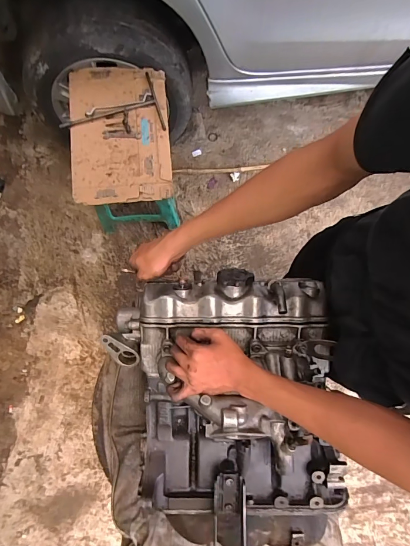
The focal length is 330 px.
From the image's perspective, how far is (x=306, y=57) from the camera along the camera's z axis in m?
1.078

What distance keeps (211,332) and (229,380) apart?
0.239 ft

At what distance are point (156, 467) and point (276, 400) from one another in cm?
26.3

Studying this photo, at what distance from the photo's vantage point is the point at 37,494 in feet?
3.697

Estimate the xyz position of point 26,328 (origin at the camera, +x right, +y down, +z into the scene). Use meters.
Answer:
(-0.714, 0.234, 1.282)

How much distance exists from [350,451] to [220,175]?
49.92 inches

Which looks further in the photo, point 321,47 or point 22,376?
point 22,376

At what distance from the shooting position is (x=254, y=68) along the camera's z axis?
1095 mm

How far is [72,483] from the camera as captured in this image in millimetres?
1147

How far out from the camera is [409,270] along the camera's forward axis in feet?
1.043

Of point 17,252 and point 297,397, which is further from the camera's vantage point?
point 17,252

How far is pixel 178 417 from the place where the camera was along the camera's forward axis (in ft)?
1.895

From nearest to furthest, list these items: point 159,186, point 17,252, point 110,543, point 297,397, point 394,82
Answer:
point 394,82
point 297,397
point 159,186
point 110,543
point 17,252

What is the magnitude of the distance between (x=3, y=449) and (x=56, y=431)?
0.657 feet

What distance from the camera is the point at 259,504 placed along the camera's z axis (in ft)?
1.753

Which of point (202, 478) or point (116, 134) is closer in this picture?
point (202, 478)

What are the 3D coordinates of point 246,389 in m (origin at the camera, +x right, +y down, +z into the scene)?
(0.059, 0.171, 0.460)

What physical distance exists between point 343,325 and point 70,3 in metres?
1.233

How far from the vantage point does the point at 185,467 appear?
21.86 inches

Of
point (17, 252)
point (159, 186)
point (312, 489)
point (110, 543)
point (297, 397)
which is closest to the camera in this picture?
point (297, 397)

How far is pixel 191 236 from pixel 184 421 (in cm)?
34.3

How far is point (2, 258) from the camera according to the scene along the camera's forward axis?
1324 millimetres

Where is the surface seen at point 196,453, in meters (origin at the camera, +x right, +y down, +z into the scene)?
(-0.016, 0.332, 0.573)
